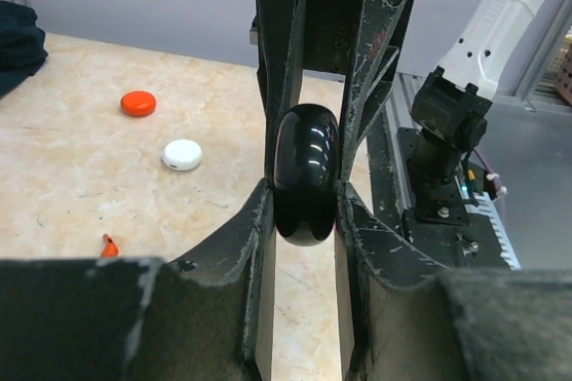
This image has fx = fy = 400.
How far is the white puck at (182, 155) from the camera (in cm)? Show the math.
True size ≈ 4.8 cm
Edges: (162, 155), (201, 155)
Apparent size = 201 - 162 = 39 px
Distance from the camera = focal length × true size / apparent size = 400 × 4.8 / 39 = 49.2 cm
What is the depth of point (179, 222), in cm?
44.2
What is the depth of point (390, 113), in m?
0.698
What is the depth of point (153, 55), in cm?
73.2
